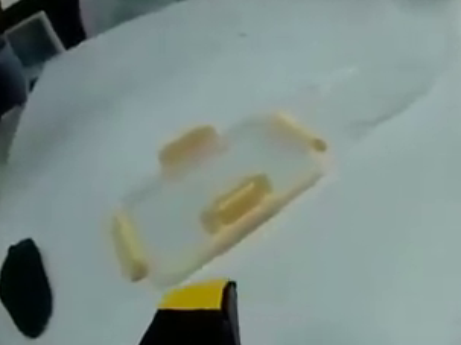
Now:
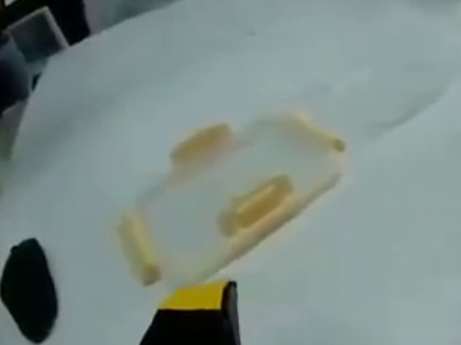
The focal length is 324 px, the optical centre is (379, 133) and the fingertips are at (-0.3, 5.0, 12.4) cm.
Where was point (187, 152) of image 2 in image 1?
[175, 154]
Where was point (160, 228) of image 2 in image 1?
[148, 227]
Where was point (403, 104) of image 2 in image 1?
[388, 102]
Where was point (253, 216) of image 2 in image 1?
[234, 214]
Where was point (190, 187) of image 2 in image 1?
[177, 188]
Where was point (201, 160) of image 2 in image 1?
[188, 161]
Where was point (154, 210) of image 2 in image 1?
[142, 210]
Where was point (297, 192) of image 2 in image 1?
[276, 190]
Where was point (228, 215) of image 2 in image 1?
[211, 212]
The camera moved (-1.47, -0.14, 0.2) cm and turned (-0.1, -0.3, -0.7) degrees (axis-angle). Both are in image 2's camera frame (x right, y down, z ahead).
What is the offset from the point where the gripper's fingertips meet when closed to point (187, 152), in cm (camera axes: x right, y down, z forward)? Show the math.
Same point in image 1: (175, 154)
Lens distortion: too large to triangulate
Estimated depth: about 24.0 cm
Right of the camera: about -16.2 cm
Down from the camera: about 1.7 cm
From the fingertips = (right, down, depth) - fingertips = (-16.2, 1.7, 24.0) - (-0.3, 5.0, 12.4) = (-15.9, -3.3, 11.6) cm
Is that point where the fingertips would close? no
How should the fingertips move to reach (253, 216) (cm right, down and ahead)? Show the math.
Same point in image 1: (234, 214)
Lens distortion: too large to triangulate
Estimated depth: about 19.9 cm
Right of the camera: about -8.4 cm
Down from the camera: about 5.6 cm
From the fingertips = (right, down, depth) - fingertips = (-8.4, 5.6, 19.9) - (-0.3, 5.0, 12.4) = (-8.1, 0.6, 7.5) cm
Is that point where the fingertips would close? no
